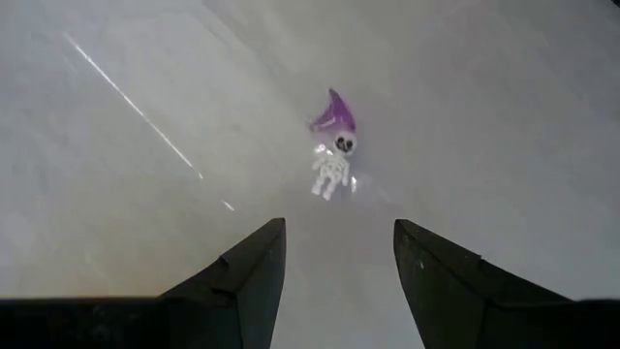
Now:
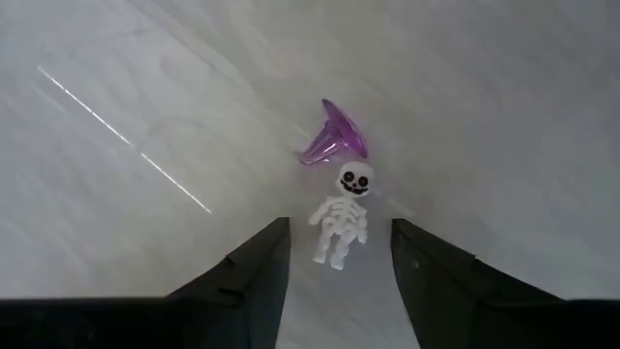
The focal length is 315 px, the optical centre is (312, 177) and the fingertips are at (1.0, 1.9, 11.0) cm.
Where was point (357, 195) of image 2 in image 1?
[345, 153]
